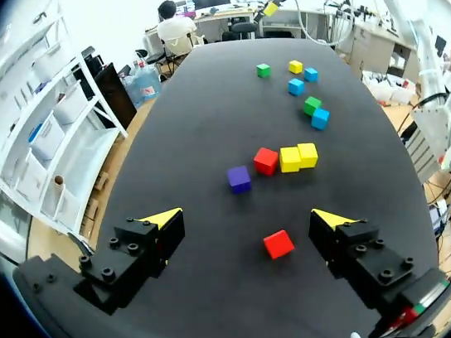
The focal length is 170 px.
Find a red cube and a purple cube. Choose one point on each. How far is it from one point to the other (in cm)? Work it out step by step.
Red cube: at (266, 160), depth: about 28.0 cm
Purple cube: at (239, 176), depth: about 26.5 cm
Difference in the image plane: about 5.0 cm
Depth difference = 28.0 - 26.5 = 1.5 cm
Straight-line distance = sqrt(difference in the image plane^2 + depth difference^2) = sqrt(5.0^2 + 1.5^2) = 5.2 cm
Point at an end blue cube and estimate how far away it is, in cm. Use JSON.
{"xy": [310, 73], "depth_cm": 45.2}
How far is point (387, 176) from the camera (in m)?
0.26
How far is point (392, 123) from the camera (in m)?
1.37
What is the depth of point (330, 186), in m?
0.27
